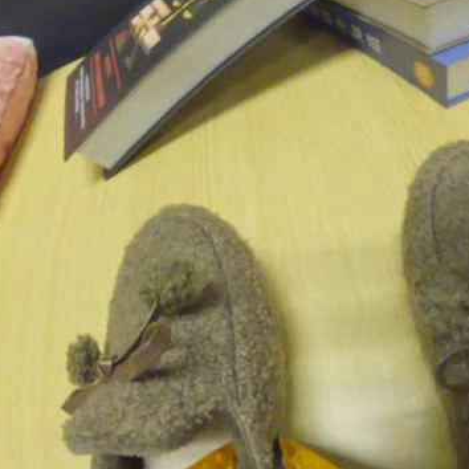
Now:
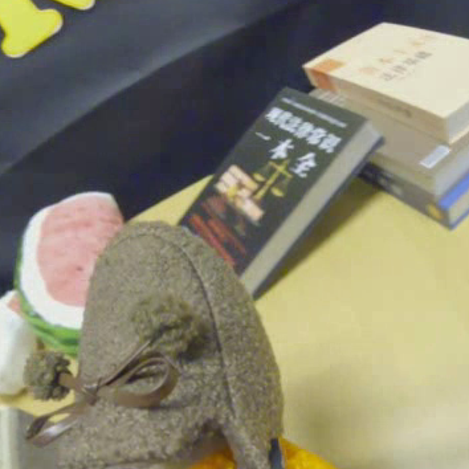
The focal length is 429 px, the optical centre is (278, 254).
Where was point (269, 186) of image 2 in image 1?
[182, 9]
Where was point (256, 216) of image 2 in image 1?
[151, 44]
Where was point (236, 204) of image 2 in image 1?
[139, 35]
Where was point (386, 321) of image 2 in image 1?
[299, 220]
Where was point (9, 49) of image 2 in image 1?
out of view
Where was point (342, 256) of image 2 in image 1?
[268, 121]
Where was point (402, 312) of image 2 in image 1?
[330, 209]
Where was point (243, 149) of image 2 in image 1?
out of view
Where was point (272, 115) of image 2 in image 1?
out of view
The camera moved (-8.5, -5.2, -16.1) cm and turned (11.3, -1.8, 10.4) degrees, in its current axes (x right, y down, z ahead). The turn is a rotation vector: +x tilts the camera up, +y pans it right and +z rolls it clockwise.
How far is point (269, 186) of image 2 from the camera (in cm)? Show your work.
Match in image 1: (182, 9)
Lens distortion: too large to triangulate
Depth ≈ 47.0 cm
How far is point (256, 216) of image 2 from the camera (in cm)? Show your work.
Match in image 1: (151, 44)
Lens distortion: too large to triangulate
Depth ≈ 46.6 cm
